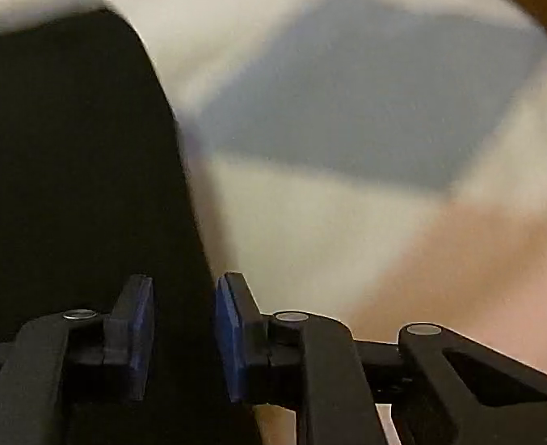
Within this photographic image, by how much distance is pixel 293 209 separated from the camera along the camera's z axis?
253 millimetres

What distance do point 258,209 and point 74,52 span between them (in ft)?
0.361

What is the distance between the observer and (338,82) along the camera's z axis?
0.931 ft

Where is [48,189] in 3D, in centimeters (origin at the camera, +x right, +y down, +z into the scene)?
(-8.5, -1.2, 21.7)

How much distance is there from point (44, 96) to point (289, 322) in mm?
185

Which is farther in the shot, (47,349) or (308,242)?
(308,242)

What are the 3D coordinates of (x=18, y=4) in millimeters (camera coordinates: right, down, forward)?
(-169, -145, 360)

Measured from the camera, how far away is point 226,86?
286mm

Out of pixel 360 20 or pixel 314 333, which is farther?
pixel 360 20

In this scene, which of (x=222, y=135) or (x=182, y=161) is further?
(x=222, y=135)

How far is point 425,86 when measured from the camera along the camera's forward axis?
28.3 cm

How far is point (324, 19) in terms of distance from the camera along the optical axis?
30.4 centimetres

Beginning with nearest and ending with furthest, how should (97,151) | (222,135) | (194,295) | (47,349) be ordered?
(47,349) < (194,295) < (97,151) < (222,135)

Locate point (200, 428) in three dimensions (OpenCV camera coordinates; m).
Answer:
(-0.020, 0.060, 0.170)

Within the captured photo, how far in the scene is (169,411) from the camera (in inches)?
6.70

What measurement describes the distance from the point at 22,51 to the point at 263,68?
117mm

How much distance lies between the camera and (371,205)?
254 mm

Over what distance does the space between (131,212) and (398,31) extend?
0.175 m

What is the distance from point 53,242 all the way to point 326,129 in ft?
0.427

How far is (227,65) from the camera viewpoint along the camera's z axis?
0.959 ft

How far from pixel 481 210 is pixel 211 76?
0.143 metres

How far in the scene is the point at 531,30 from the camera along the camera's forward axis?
1.003 feet

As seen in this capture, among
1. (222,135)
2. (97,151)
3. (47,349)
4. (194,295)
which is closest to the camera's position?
(47,349)
